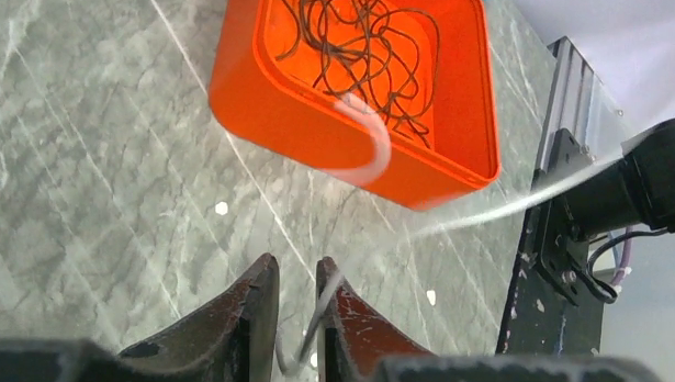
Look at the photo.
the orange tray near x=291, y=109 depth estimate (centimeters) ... 24
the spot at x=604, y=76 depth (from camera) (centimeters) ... 68
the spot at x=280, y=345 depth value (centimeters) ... 24
